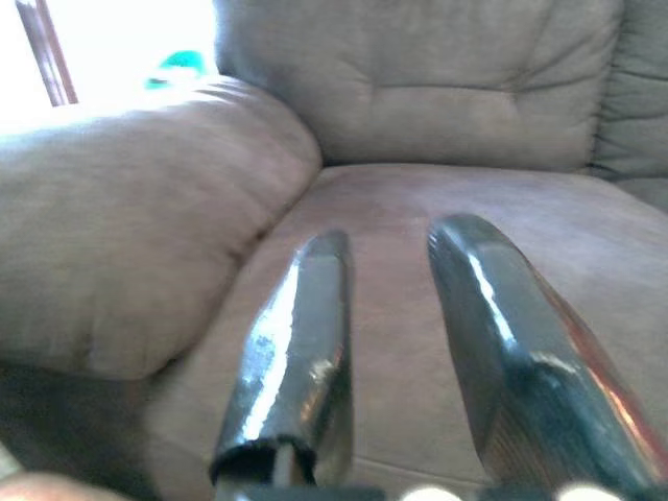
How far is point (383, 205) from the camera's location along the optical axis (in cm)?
49.3

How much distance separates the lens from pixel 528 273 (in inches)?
2.72

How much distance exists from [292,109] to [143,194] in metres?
0.41

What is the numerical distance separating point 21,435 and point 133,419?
0.534ft

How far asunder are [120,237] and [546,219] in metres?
0.41

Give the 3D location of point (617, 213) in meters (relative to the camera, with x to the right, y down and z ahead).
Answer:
(0.325, -0.031, 0.478)

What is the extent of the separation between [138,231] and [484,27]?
58.8cm

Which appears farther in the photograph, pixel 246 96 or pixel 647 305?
pixel 246 96

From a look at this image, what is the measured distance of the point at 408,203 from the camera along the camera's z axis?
0.49 metres

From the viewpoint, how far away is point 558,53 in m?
0.64

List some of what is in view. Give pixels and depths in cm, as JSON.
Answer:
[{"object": "seat cushion", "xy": [418, 198], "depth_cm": 50.6}]

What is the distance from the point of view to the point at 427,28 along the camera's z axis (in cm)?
64.2

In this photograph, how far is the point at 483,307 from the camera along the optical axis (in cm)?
6.6

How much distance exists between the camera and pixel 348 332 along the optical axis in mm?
63

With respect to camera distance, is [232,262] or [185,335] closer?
[185,335]

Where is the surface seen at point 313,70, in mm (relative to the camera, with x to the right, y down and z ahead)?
(-30, -269, 666)

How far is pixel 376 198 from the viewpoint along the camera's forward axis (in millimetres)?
516

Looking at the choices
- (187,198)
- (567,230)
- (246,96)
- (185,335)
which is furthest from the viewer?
(246,96)
